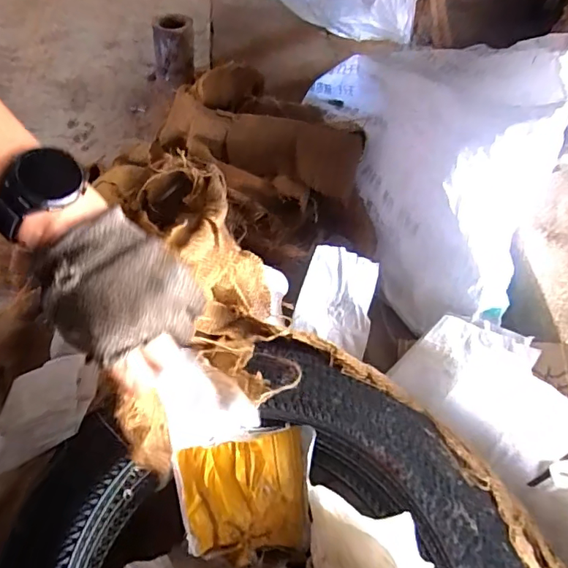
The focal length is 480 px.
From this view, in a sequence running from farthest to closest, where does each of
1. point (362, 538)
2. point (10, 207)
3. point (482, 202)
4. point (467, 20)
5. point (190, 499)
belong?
point (467, 20) > point (482, 202) > point (190, 499) > point (362, 538) > point (10, 207)

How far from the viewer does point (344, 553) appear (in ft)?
1.22

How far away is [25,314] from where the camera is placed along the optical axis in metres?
0.57

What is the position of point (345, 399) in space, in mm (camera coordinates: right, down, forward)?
(51, 101, 469)

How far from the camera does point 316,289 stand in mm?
635

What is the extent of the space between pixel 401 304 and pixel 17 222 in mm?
542

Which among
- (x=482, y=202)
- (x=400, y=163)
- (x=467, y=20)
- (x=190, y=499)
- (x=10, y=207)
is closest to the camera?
(x=10, y=207)

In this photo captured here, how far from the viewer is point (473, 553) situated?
0.40m

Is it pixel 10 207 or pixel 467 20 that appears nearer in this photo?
pixel 10 207

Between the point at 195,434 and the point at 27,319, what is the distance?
304 mm

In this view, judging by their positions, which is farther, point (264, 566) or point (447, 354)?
point (447, 354)

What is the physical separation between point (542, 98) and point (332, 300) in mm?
321

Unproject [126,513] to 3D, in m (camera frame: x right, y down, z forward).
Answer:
(-0.138, 0.194, 0.430)

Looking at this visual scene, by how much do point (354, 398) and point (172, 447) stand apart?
176 mm

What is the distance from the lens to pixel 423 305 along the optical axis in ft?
2.24

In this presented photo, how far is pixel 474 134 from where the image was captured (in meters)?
0.56

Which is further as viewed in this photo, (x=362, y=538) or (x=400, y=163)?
(x=400, y=163)

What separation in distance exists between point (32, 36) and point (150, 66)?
1.076ft

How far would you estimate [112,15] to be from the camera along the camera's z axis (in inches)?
46.22

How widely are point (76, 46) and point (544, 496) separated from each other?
118.7 cm

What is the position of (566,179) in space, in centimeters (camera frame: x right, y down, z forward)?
(41.6, -16.3, 77.8)

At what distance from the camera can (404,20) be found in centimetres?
103.0

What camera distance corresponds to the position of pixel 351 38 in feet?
3.78
